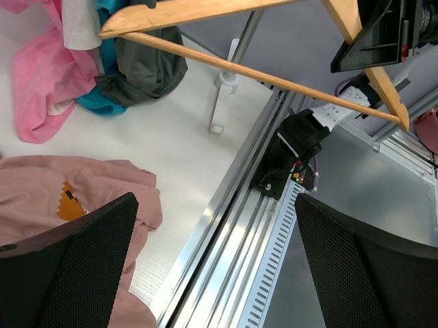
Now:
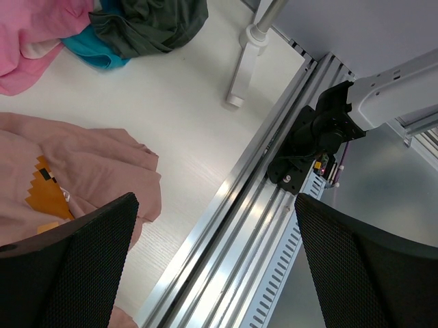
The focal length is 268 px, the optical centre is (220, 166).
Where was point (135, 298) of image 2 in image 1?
[146, 294]
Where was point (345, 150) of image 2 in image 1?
[317, 157]
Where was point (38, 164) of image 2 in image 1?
[64, 187]
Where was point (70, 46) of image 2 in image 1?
[81, 102]
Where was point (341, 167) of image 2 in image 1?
[316, 173]
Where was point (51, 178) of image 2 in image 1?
[74, 197]
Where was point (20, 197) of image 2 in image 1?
[52, 211]
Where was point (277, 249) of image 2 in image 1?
[266, 249]
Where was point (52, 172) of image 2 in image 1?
[74, 194]
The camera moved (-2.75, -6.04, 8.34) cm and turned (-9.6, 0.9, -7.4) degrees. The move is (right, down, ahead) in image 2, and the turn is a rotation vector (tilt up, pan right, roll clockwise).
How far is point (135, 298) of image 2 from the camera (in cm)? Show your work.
Same point in image 1: (146, 294)
Lens distortion: small
Without the rotation = (146, 294) rotated by (9.6, -0.9, 7.4) degrees = (134, 233)
Parallax in y = 233 − 298 = -65 px
Pixels from centre = 233 − 166 = 67 px
Depth = (focal length × move down − pixels from centre × move ahead) / parallax = (268 × (-6.04) − 67 × 8.34) / (-65) = (-1618.72 − 558.78) / (-65) = -2177.5 / (-65) = 33.5 cm
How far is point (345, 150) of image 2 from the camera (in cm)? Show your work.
Same point in image 1: (317, 157)
Lens distortion: small
Without the rotation = (317, 157) rotated by (9.6, -0.9, 7.4) degrees = (317, 124)
Parallax in x = 317 − 345 = -28 px
Pixels from centre = 317 − 220 = 97 px
Depth = (focal length × move right − pixels from centre × move ahead) / parallax = (268 × (-2.75) − 97 × 8.34) / (-28) = (-737 − 808.98) / (-28) = -1545.98 / (-28) = 55.2 cm
